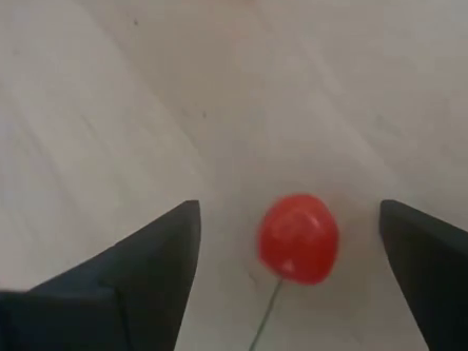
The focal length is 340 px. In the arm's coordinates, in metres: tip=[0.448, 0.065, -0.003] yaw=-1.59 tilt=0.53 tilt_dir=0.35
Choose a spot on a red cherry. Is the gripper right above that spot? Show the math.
Red cherry: at (299, 229)
Spot straight below the gripper: (300, 220)
Offset right in the image: about 0.001 m
Offset up in the image: about -0.002 m
Image right, in the arm's axes = (cos(yaw), sin(yaw)) = (cos(-1.59), sin(-1.59)) = (-0.019, -1.000)
Image up, in the arm's axes = (-sin(yaw), cos(yaw)) = (1.000, -0.019)
Move = offset right * image right + offset up * image up = 0.001 * (-0.019, -1.000) + (-0.002) * (1.000, -0.019) = (-0.002, -0.001) m
Target = tip + move = (0.448, 0.065) + (-0.002, -0.001) = (0.446, 0.064) m
Distance to move = sqrt((-0.002)^2 + (-0.001)^2) = 0.002 m
Lined up (within 0.02 m)? 0.002 < 0.02, so yes
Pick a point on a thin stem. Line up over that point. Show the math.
Thin stem: at (264, 323)
Spot straight below the gripper: (300, 220)
Offset right in the image: about -0.013 m
Offset up in the image: about -0.034 m
Image right, in the arm's axes = (cos(yaw), sin(yaw)) = (cos(-1.59), sin(-1.59)) = (-0.019, -1.000)
Image up, in the arm's axes = (-sin(yaw), cos(yaw)) = (1.000, -0.019)
Move = offset right * image right + offset up * image up = -0.013 * (-0.019, -1.000) + (-0.034) * (1.000, -0.019) = (-0.034, 0.014) m
Target = tip + move = (0.448, 0.065) + (-0.034, 0.014) = (0.414, 0.079) m
Distance to move = sqrt((-0.034)^2 + 0.014^2) = 0.037 m
Already lined up (within 0.02 m)? 0.037 >= 0.02, so no
